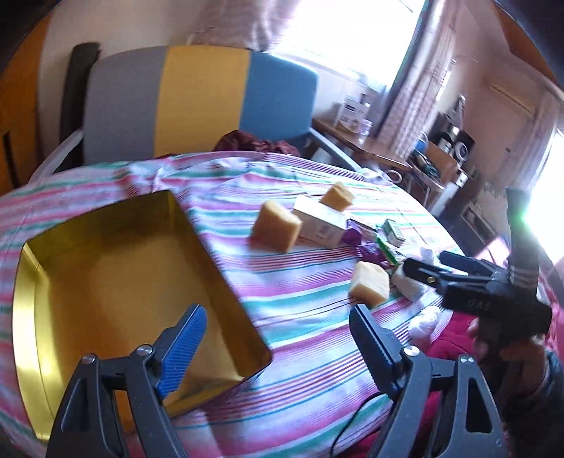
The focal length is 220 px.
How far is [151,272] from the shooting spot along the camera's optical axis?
25.2 cm

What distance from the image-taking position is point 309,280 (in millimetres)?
317

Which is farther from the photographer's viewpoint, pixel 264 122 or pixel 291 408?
pixel 264 122

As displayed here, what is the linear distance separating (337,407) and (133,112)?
1.099m

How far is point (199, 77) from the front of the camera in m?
0.662

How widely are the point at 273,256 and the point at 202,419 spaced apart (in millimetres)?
245

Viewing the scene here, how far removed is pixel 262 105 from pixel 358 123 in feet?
2.160

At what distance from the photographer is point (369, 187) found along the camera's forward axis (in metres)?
0.669

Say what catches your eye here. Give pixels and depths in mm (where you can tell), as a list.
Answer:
- open gold tin (106, 282): 218 mm
- striped tablecloth (300, 310): 274 mm
- cream carton (321, 224): 361 mm
- cluttered side table (370, 148)

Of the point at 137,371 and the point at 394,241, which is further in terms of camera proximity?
the point at 394,241

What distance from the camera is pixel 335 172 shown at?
25.41 inches

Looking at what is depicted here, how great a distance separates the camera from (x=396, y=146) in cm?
139.4

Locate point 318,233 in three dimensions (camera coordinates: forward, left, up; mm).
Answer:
(373, -72, 23)

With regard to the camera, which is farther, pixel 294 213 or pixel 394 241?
pixel 394 241

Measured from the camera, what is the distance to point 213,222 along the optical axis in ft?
1.118

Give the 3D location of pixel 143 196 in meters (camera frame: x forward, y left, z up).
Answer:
(0.266, 0.194, 0.073)

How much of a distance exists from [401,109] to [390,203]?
1.216m

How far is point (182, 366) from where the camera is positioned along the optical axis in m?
0.081
